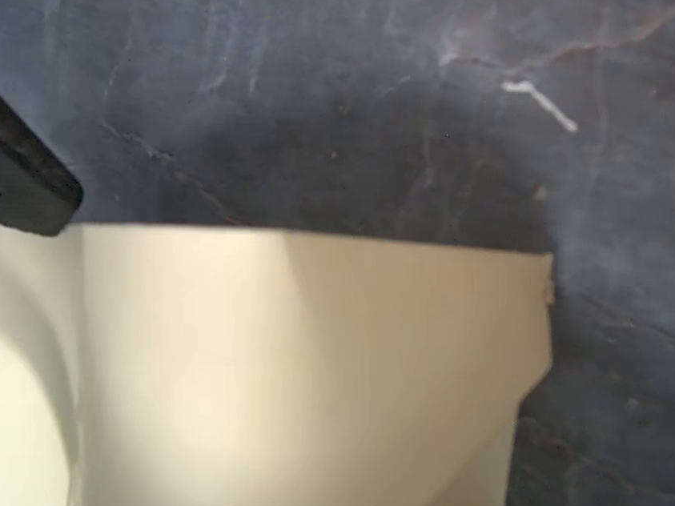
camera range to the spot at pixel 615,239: 0.096 meters
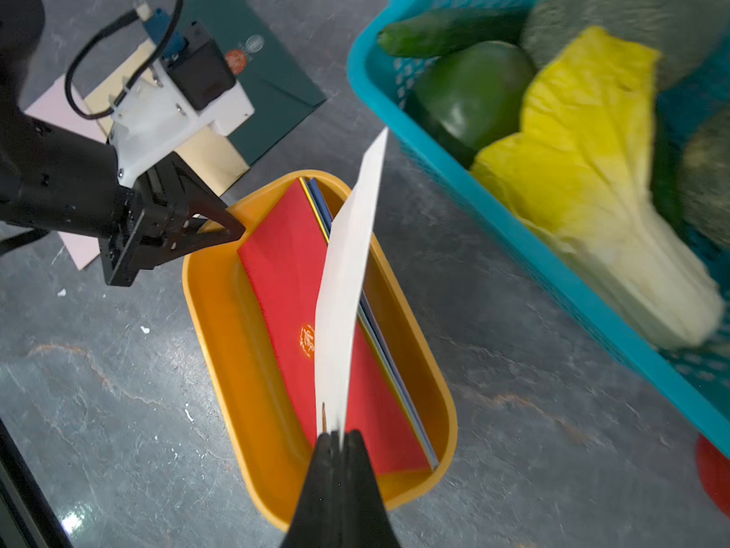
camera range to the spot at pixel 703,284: 0.217 meters
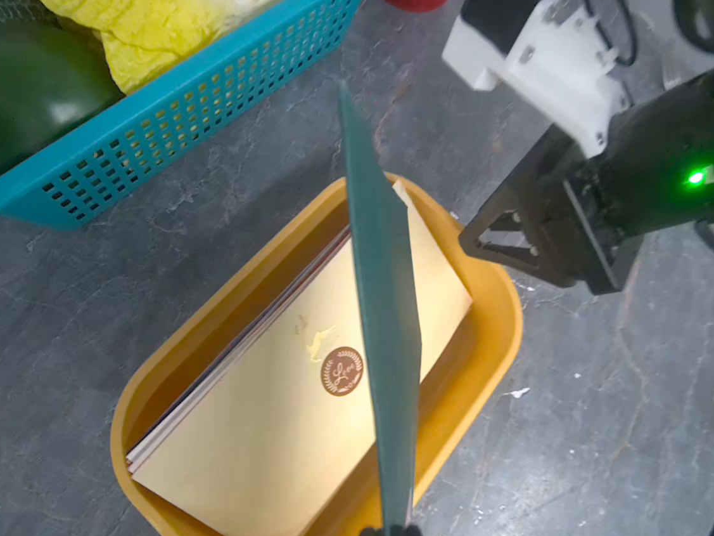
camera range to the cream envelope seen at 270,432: 0.248 meters
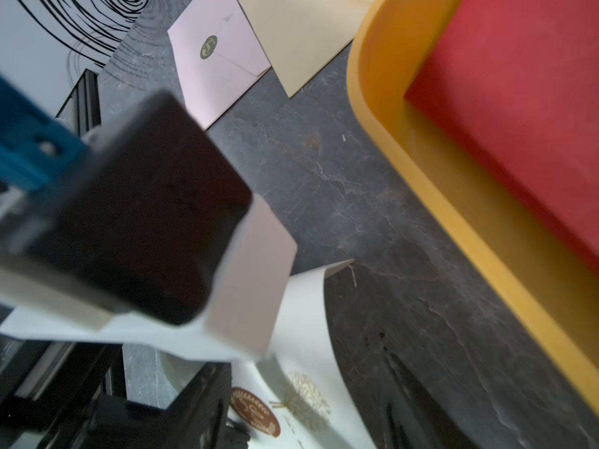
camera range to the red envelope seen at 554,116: 0.099 meters
